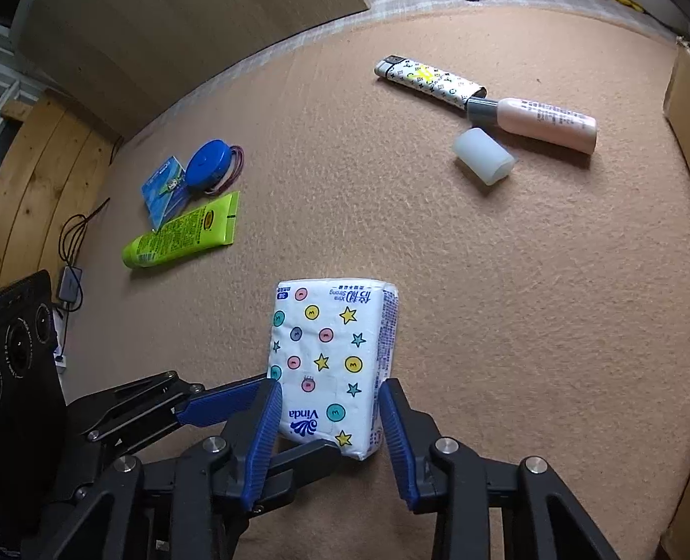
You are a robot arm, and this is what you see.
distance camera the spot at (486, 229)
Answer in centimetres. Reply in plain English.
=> The distance from the camera to the spot at (486, 229) is 13.2 centimetres.
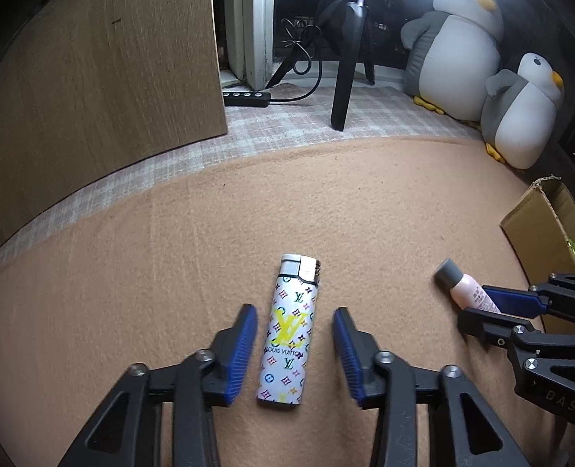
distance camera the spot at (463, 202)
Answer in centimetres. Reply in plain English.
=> The distance from the camera to the spot at (463, 202) is 17.8 centimetres.
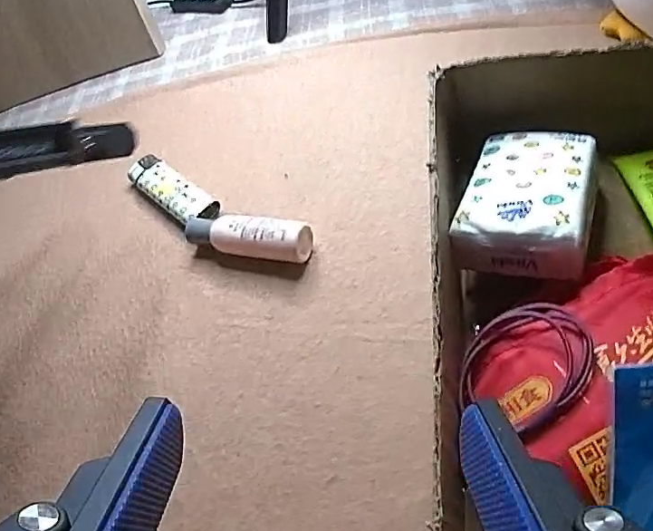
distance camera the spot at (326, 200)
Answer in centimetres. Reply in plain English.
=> The distance from the camera to the spot at (326, 200) is 30.7 centimetres.
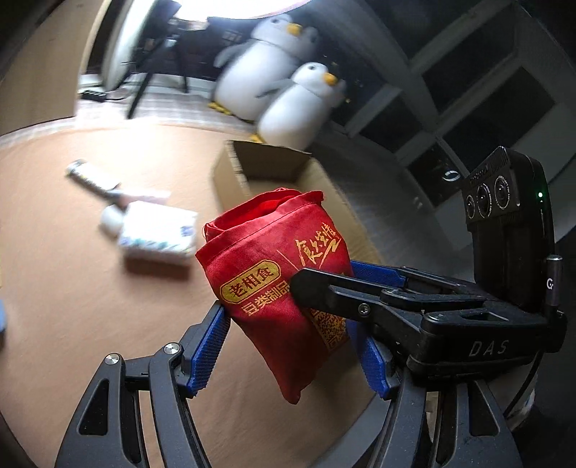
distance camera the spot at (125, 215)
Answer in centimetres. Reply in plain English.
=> The distance from the camera to the spot at (125, 215) is 18.3 centimetres.
